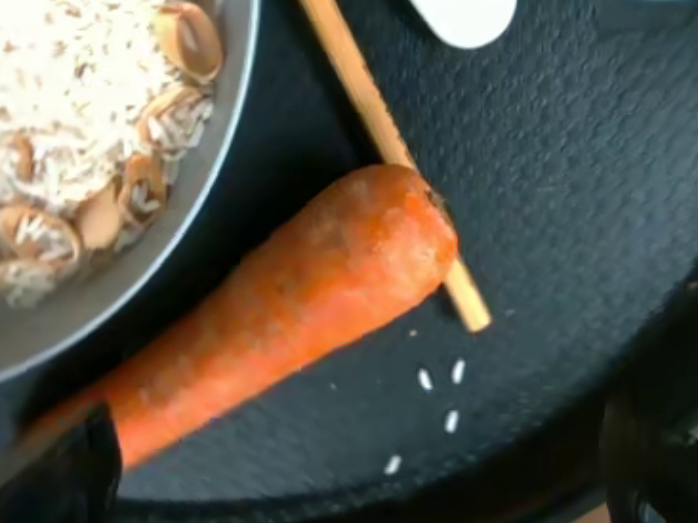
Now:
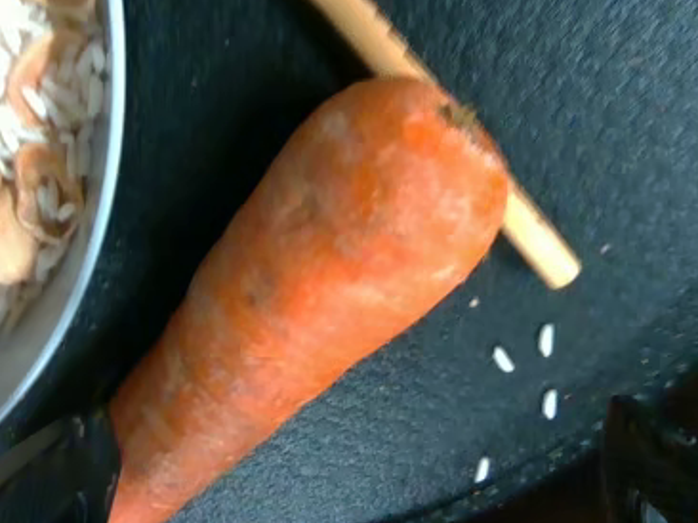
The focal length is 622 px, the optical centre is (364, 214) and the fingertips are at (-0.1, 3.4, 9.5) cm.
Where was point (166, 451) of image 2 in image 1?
[187, 387]
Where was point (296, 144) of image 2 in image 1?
[331, 193]
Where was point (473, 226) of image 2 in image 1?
[433, 267]
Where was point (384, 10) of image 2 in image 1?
[397, 121]
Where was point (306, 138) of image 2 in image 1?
[339, 191]
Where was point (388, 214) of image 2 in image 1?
[385, 248]
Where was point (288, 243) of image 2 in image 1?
[316, 255]
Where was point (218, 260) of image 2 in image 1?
[259, 258]
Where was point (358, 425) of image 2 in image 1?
[307, 412]
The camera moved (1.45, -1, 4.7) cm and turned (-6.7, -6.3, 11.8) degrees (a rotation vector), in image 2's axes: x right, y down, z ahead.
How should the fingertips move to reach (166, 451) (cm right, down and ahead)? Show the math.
Same point in image 1: (187, 387)
Lens distortion: small
Without the rotation = (187, 387) rotated by (6.7, 6.3, -11.8) degrees = (292, 332)
Parallax in x = 292 − 166 = 126 px
Pixels from centre = 292 − 364 = -72 px
Depth = (focal length × move right − pixels from centre × move ahead) ÷ parallax = (622 × 1.45 − (-72) × 4.7) ÷ 126 = (901.9 − (-338.4)) ÷ 126 = 1240.3 ÷ 126 = 9.8 cm
Right of the camera = (x − centre x) × depth ÷ focal length = (166 − 364) × 9.8 ÷ 622 = -3.1 cm
Down from the camera = (y − centre y) × depth ÷ focal length = (451 − 214) × 9.8 ÷ 622 = 3.7 cm
Offset = (right, down, depth) − fingertips = (-3.1, 3.7, 9.8) − (-0.1, 3.4, 9.5) = (-3.0, 0.3, 0.3) cm
Is that point where the fingertips would close? maybe
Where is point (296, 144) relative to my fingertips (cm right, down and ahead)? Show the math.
Same point in image 1: (331, 193)
Lens distortion: small
Without the rotation = (331, 193) rotated by (6.7, 6.3, -11.8) degrees = (388, 120)
Parallax in x = 388 − 296 = 92 px
Pixels from centre = 388 − 364 = 24 px
Depth = (focal length × move right − pixels from centre × move ahead) ÷ parallax = (622 × 1.45 − 24 × 4.7) ÷ 92 = (901.9 − 112.8) ÷ 92 = 789.1 ÷ 92 = 8.6 cm
Right of the camera = (x − centre x) × depth ÷ focal length = (296 − 364) × 8.6 ÷ 622 = -0.9 cm
Down from the camera = (y − centre y) × depth ÷ focal length = (144 − 214) × 8.6 ÷ 622 = -1.0 cm
Offset = (right, down, depth) − fingertips = (-0.9, -1.0, 8.6) − (-0.1, 3.4, 9.5) = (-0.8, -4.4, -0.9) cm
Is that point where the fingertips would close? no
